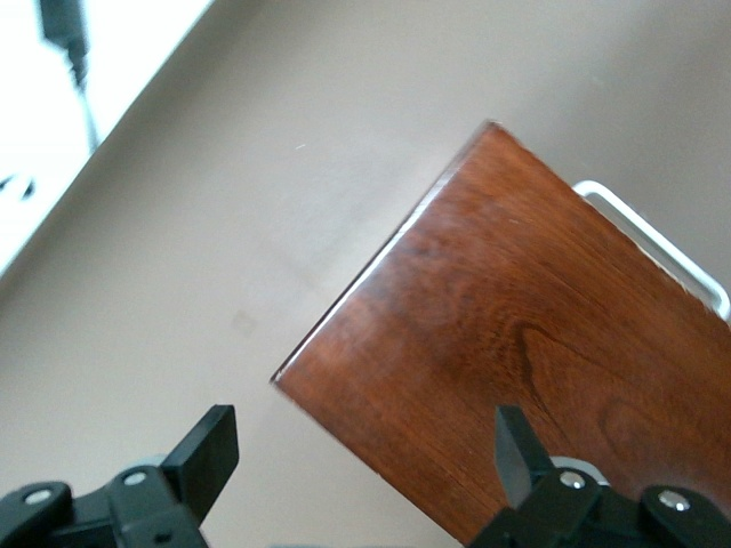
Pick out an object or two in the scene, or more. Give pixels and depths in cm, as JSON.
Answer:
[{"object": "handle", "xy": [658, 234], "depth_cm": 47.9}]

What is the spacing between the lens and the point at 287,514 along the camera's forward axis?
572mm

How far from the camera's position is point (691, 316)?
0.317 meters

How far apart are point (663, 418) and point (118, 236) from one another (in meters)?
0.606

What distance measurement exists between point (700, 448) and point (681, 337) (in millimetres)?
84

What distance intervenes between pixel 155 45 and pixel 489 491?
0.565 meters

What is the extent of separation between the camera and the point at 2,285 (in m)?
0.576

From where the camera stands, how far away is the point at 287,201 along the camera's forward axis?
21.28 inches

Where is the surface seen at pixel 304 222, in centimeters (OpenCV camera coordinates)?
(-7.9, -7.0, 54.1)

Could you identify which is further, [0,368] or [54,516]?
[0,368]

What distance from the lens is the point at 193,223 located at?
55.1 centimetres

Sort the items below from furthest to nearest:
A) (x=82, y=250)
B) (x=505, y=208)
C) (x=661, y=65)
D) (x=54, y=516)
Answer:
(x=82, y=250), (x=661, y=65), (x=505, y=208), (x=54, y=516)

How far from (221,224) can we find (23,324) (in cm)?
30.2

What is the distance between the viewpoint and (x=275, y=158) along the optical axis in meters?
0.538

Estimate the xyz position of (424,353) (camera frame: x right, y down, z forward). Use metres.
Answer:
(0.041, 0.056, 0.331)

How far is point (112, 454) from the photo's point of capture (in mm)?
583

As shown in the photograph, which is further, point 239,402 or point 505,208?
point 239,402

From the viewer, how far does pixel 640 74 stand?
0.498 meters
